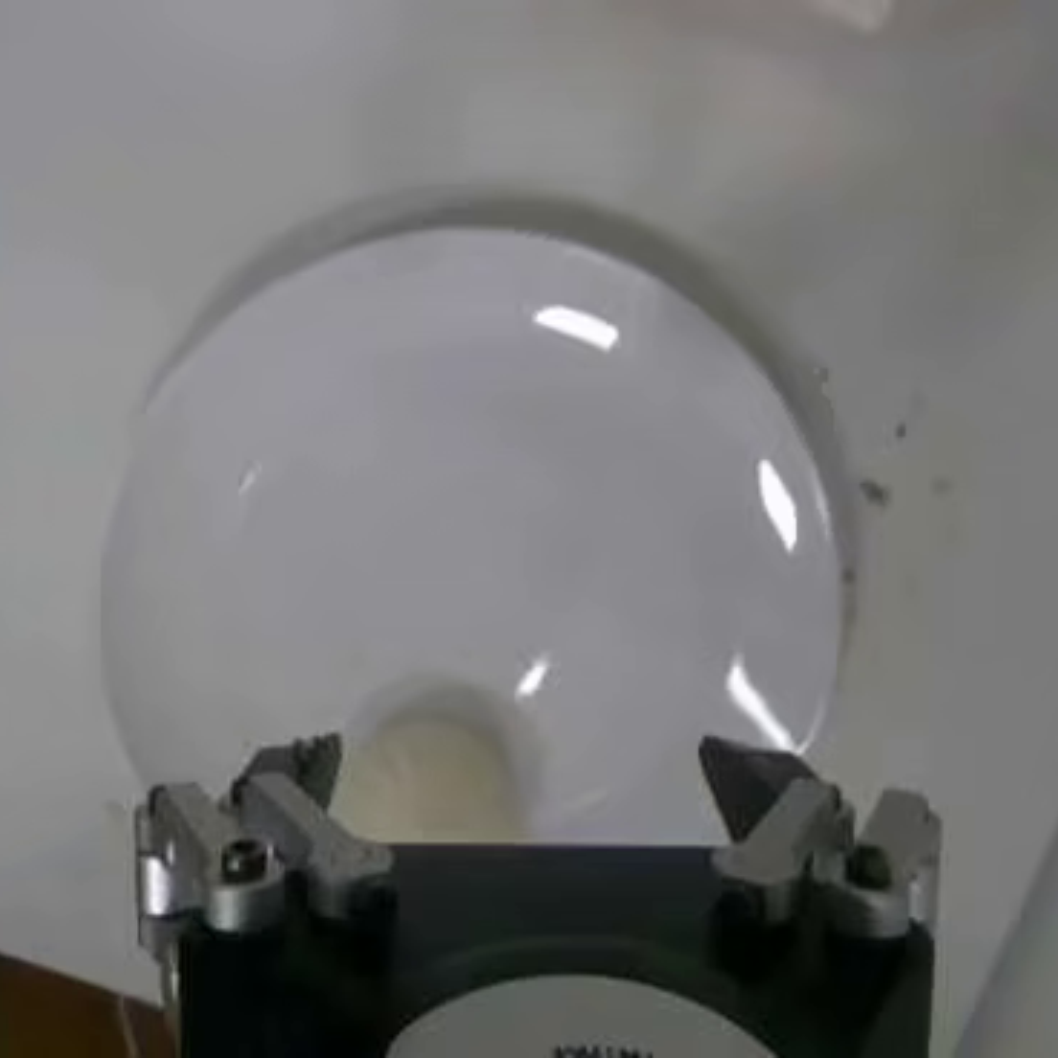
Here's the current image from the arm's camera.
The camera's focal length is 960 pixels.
> From this vantage point, how far off is the white plate (millimeters)? A rough figure will do.
The camera is 407 mm from the white plate.
> Guess the length of the white plate. (Unit: millimeters) A rough figure will do.
Somewhere around 300 mm.
> Grasp planning: width of the white plate (millimeters)? A rough figure will do.
It measures about 200 mm.
